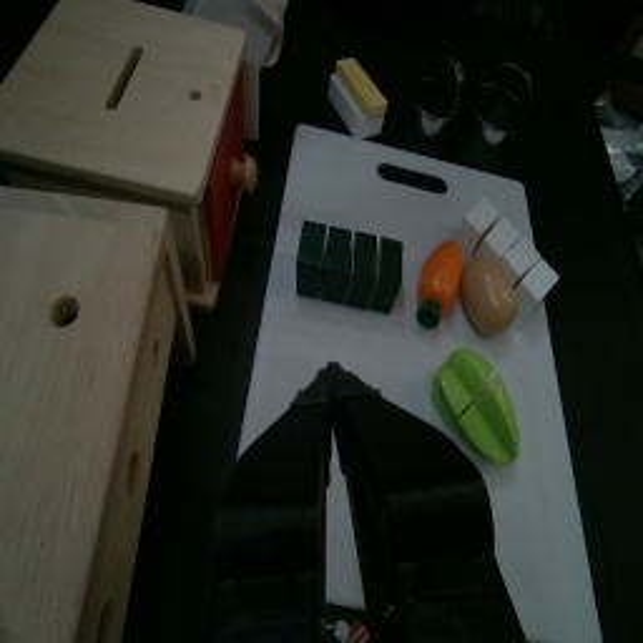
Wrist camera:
Which sits closer to the camera, the surface at <571, 247> or the surface at <556, 498>, in this frame?
the surface at <556, 498>
Give me the range from the camera to the surface at <345, 302>. (in centimetres)
approximately 33.6 centimeters
dist the surface at <345, 302> to the surface at <104, 247>? (in centimetres)
approximately 18.6 centimeters
